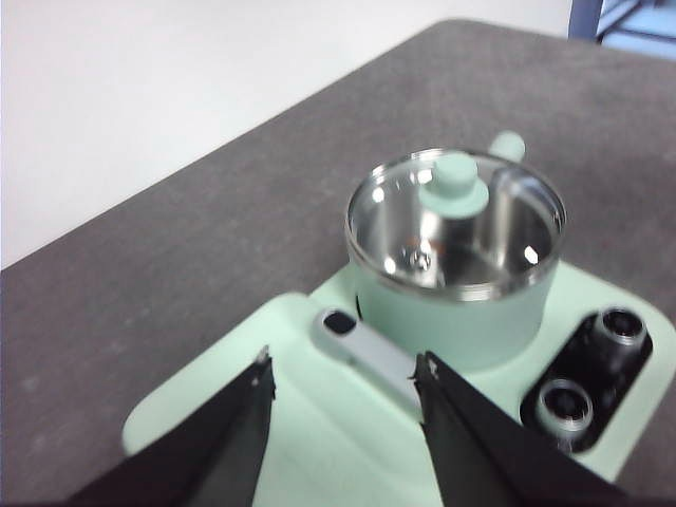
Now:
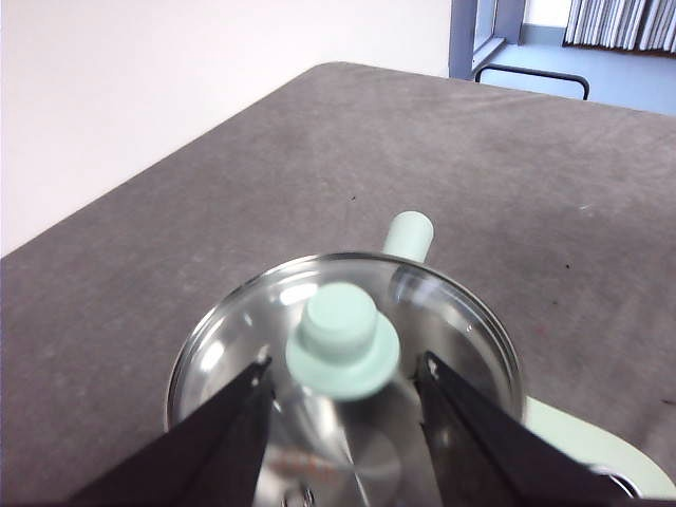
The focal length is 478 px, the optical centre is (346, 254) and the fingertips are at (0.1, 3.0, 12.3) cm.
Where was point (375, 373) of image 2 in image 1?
[471, 205]
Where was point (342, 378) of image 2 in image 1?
[451, 206]
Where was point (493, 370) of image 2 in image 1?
[549, 226]
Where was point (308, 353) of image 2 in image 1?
[432, 193]
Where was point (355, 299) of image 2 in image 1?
[466, 161]
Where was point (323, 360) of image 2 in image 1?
[441, 196]
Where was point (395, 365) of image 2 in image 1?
[483, 205]
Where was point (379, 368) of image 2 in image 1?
[474, 203]
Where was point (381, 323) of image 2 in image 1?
[479, 181]
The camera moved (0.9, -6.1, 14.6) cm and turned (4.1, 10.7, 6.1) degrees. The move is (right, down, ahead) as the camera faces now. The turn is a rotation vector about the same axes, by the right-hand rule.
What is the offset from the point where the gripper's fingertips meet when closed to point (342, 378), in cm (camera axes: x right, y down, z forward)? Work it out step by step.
In image 1: (451, 206)
Lens distortion: small
With the camera's turn undone = (451, 206) rotated by (-4.1, -10.7, -6.1) degrees = (356, 235)
Parallax in y = 235 - 378 = -143 px
Pixels from centre = 235 - 254 = -19 px
Depth = (focal length * move down - pixels from centre * move ahead) / parallax = (478 * (-6.1) - (-19) * 14.6) / (-143) = (-2915.8 - (-277.4)) / (-143) = -2638.4 / (-143) = 18.5 cm
Right of the camera = (x - centre x) * depth / focal length = (342 - 346) * 18.5 / 478 = -0.2 cm
Down from the camera = (y - centre y) * depth / focal length = (378 - 254) * 18.5 / 478 = 4.8 cm
From the fingertips = (right, down, depth) - fingertips = (-0.2, 4.8, 18.5) - (0.1, 3.0, 12.3) = (-0.3, 1.8, 6.2) cm
Would closing now pinch that exact spot? no
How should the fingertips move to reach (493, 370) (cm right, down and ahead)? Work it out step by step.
In image 1: (549, 226)
Lens distortion: small
With the camera's turn undone = (549, 226) rotated by (-4.1, -10.7, -6.1) degrees = (448, 245)
Parallax in y = 245 - 370 = -125 px
Pixels from centre = 245 - 254 = -9 px
Depth = (focal length * move down - pixels from centre * move ahead) / parallax = (478 * (-6.1) - (-9) * 14.6) / (-125) = (-2915.8 - (-131.4)) / (-125) = -2784.4 / (-125) = 22.3 cm
Right of the camera = (x - centre x) * depth / focal length = (493 - 346) * 22.3 / 478 = 6.9 cm
Down from the camera = (y - centre y) * depth / focal length = (370 - 254) * 22.3 / 478 = 5.4 cm
From the fingertips = (right, down, depth) - fingertips = (6.9, 5.4, 22.3) - (0.1, 3.0, 12.3) = (6.8, 2.4, 10.0) cm
Would closing now pinch that exact spot? no
